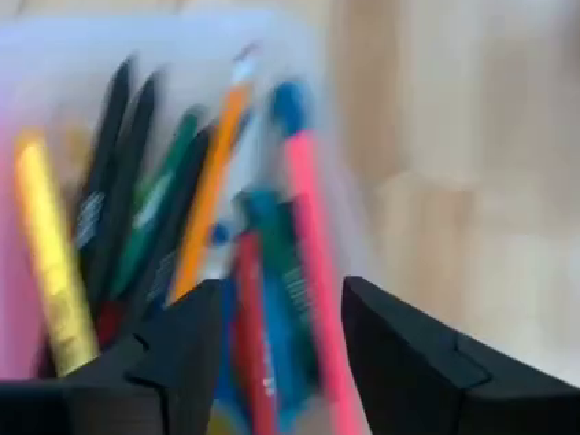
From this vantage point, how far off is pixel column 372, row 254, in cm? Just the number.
20.9

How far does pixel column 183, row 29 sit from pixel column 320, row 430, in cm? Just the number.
17.9

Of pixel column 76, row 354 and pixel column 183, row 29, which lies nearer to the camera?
pixel column 76, row 354

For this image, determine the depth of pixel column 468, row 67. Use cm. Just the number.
24.2

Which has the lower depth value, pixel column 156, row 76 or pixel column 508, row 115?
pixel column 156, row 76

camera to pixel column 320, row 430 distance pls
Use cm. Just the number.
18.3

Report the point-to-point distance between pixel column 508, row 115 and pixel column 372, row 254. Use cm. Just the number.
10.8

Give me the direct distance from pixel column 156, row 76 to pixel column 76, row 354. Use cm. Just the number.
11.8

